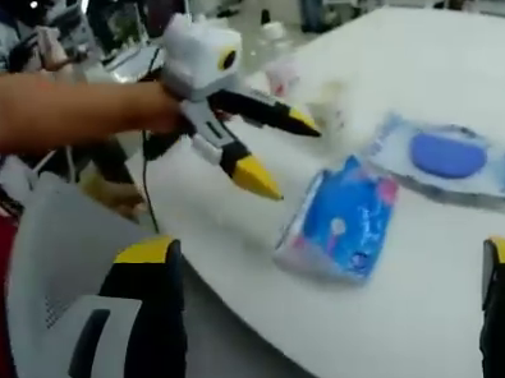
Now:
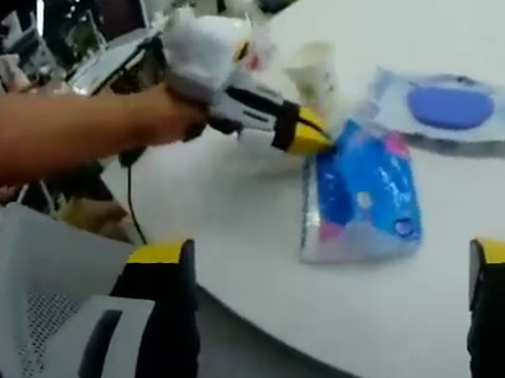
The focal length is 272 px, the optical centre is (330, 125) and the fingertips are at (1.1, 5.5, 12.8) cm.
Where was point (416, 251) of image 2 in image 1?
[367, 283]
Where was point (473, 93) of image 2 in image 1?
[470, 146]
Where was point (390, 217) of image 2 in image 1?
[352, 249]
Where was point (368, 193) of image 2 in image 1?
[344, 222]
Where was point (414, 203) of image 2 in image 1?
[379, 243]
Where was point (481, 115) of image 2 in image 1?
[472, 167]
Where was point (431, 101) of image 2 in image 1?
[430, 148]
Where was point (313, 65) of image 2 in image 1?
[328, 102]
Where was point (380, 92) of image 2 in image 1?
[386, 134]
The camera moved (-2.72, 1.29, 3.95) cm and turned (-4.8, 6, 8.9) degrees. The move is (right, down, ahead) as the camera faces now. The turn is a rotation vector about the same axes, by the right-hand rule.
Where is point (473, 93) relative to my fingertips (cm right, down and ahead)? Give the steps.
Same point in image 1: (470, 146)
Lens distortion: large, but it mostly cancels out here
With the camera's turn undone = (470, 146) rotated by (4.8, -6, -8.9) degrees = (436, 104)
Shift in x = 436 - 473 = -37 px
Pixels from centre = 436 - 330 = 106 px
Depth = (focal length * move right - pixels from centre * move ahead) / shift = (272 * (-2.72) - 106 * 3.95) / (-37) = (-739.84 - 418.7) / (-37) = -1158.54 / (-37) = 31.3 cm
Right of the camera ≈ 18.3 cm
Down from the camera ≈ -4.1 cm
From the fingertips = (right, down, depth) - fingertips = (18.3, -4.1, 31.3) - (1.1, 5.5, 12.8) = (17.2, -9.6, 18.5) cm
Would the fingertips close on that exact spot? no
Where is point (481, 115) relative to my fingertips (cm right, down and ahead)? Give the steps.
Same point in image 1: (472, 167)
Lens distortion: large, but it mostly cancels out here
With the camera's turn undone = (472, 167) rotated by (4.8, -6, -8.9) degrees = (440, 123)
Shift in x = 440 - 481 = -41 px
Pixels from centre = 440 - 330 = 110 px
Depth = (focal length * move right - pixels from centre * move ahead) / shift = (272 * (-2.72) - 110 * 3.95) / (-41) = (-739.84 - 434.5) / (-41) = -1174.34 / (-41) = 28.6 cm
Right of the camera ≈ 17.8 cm
Down from the camera ≈ -1.2 cm
From the fingertips = (right, down, depth) - fingertips = (17.8, -1.2, 28.6) - (1.1, 5.5, 12.8) = (16.7, -6.7, 15.8) cm
Would the fingertips close on that exact spot? no
